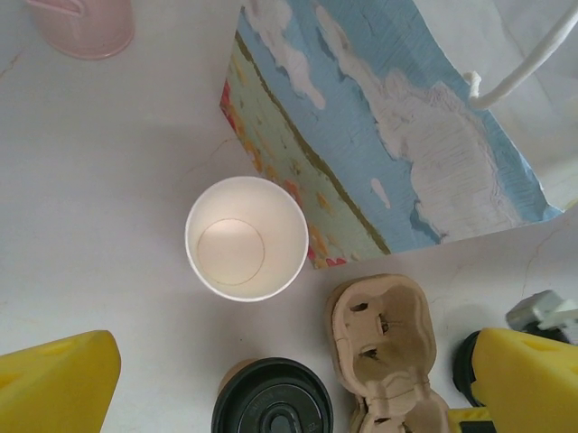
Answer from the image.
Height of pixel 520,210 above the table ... 25.2 centimetres.
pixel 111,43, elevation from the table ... 1.7 centimetres.
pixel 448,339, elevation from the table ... 0.0 centimetres.
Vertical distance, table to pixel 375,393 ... 5.6 centimetres.
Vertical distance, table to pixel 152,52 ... 0.0 centimetres.
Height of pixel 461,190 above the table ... 23.0 centimetres.
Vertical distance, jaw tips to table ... 26.5 centimetres.
